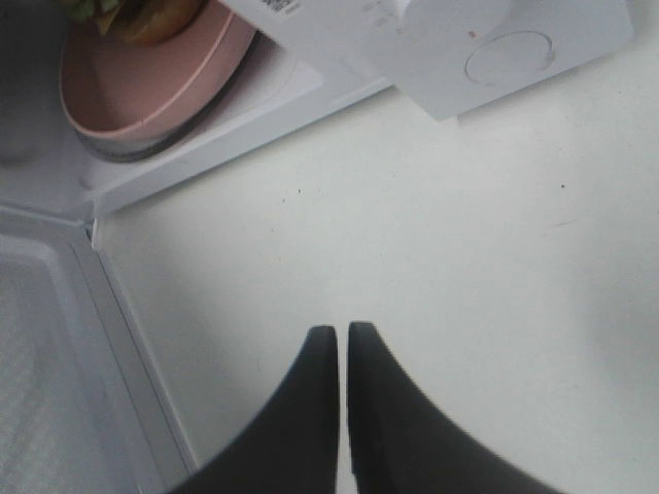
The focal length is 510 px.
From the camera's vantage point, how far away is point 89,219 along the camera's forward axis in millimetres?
426

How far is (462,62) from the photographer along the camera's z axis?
0.684ft

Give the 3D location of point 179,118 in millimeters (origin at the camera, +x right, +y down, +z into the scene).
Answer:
(-91, -66, 312)

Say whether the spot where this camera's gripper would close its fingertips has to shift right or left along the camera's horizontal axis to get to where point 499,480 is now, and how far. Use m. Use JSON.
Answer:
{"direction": "right", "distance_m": 0.021}

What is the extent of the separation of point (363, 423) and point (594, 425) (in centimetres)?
18.0

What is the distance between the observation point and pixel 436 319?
26.3 cm

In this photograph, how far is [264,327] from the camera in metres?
0.33

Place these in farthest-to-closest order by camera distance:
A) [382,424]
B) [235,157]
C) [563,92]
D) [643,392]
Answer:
1. [235,157]
2. [563,92]
3. [643,392]
4. [382,424]

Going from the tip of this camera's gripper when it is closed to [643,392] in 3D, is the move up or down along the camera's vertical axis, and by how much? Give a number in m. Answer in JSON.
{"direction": "down", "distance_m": 0.035}

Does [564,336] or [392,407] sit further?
[564,336]

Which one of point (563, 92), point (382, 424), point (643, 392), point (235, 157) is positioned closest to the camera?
point (382, 424)

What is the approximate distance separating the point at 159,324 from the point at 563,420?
0.906 ft

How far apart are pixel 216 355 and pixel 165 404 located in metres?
0.06

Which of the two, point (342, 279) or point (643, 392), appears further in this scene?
point (342, 279)

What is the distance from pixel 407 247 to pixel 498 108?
8.8 centimetres

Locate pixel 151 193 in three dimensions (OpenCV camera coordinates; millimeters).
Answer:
(-136, -26, 396)

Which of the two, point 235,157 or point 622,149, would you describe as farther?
point 235,157

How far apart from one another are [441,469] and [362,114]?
0.897 ft

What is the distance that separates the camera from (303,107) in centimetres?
30.4

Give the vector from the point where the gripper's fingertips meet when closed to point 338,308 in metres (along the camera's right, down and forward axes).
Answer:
(0.005, 0.015, 0.176)

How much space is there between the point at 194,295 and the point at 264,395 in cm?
9.5

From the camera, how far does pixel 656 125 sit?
23.1cm

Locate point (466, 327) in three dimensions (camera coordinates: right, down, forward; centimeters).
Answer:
(6.7, 4.9, 25.3)

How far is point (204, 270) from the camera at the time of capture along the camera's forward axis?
1.208 feet

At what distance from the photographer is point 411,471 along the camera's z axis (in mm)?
65

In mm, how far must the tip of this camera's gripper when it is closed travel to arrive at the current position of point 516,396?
148

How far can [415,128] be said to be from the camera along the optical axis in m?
0.30
